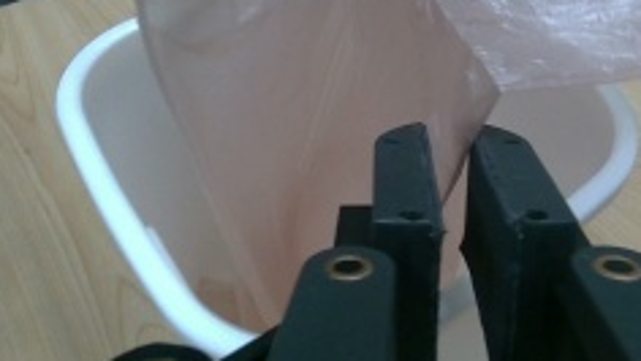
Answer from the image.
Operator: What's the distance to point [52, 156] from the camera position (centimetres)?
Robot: I'd say 36.1 cm.
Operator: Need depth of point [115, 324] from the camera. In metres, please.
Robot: About 0.290 m.
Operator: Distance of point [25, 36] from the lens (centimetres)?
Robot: Roughly 43.7 cm.
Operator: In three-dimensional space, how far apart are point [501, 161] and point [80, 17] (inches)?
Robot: Approximately 16.9 in.
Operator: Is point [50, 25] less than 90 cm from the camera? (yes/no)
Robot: Yes.
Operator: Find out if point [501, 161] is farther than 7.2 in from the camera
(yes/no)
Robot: No.
